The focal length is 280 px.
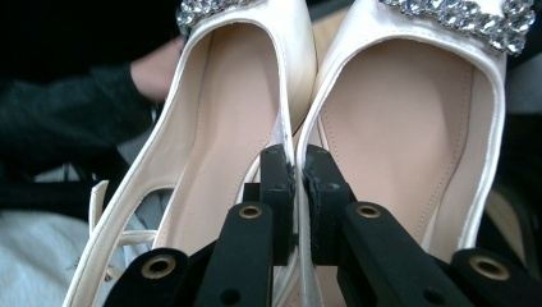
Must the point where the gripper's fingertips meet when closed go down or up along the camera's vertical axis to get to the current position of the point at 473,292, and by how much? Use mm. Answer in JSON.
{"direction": "down", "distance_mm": 19}

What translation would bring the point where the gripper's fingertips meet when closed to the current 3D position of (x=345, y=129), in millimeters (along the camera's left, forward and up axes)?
(-33, 41, 19)

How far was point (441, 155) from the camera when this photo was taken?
0.480ft

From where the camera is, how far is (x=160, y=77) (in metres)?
0.347

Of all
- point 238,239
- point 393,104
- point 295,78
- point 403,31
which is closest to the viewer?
point 238,239

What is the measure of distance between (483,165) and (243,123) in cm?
11.8

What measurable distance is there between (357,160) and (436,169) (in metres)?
0.041

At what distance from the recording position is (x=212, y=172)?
171 mm

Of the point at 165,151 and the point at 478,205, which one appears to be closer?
the point at 478,205

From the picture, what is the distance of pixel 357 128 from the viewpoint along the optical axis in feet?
0.504

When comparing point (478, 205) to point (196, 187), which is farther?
point (196, 187)

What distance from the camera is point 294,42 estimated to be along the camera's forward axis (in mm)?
128

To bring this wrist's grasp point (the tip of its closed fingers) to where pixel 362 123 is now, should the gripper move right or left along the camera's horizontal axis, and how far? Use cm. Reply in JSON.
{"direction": "right", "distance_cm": 4.2}

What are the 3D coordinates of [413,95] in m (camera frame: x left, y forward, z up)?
(-0.076, 0.146, 0.031)

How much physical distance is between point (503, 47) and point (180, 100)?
6.00 inches

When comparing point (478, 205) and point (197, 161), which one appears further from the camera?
point (197, 161)

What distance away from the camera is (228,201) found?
16.7 centimetres

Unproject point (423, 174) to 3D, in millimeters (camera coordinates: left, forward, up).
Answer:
(-83, 150, -12)

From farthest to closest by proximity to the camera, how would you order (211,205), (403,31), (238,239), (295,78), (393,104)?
1. (211,205)
2. (393,104)
3. (295,78)
4. (403,31)
5. (238,239)

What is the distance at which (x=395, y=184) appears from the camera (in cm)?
15.6

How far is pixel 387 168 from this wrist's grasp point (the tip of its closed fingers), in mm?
72

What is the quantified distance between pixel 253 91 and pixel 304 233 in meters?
0.103

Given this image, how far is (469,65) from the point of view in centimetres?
13.2

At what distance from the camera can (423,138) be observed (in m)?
0.149

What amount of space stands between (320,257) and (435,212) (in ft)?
0.336

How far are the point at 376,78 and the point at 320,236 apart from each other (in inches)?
4.09

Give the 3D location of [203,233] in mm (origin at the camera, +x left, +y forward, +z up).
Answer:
(41, 170, -49)
